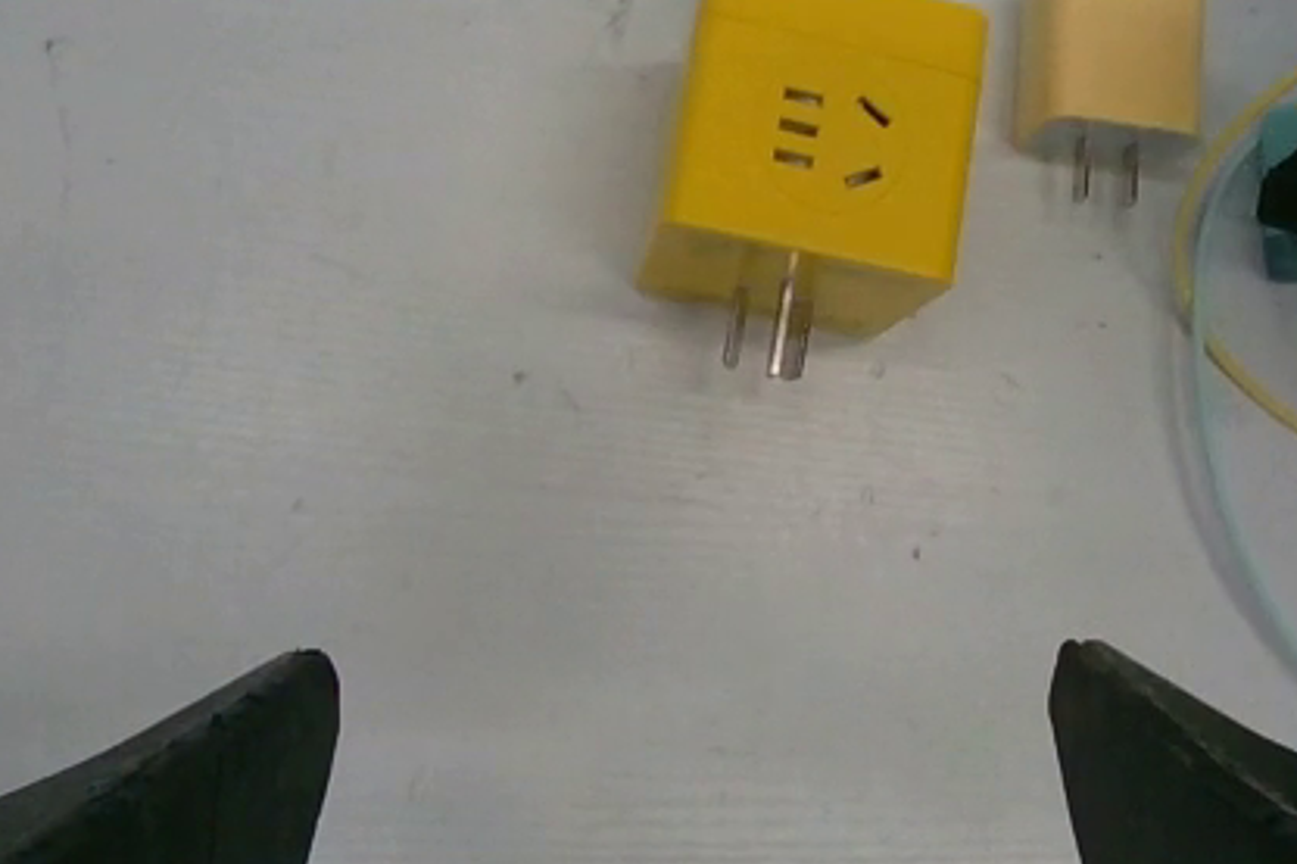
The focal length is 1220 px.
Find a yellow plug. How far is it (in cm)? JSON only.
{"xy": [830, 85], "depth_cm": 23.5}
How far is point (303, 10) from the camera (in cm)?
27.4
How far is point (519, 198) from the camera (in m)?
0.28
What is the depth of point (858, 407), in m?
0.29
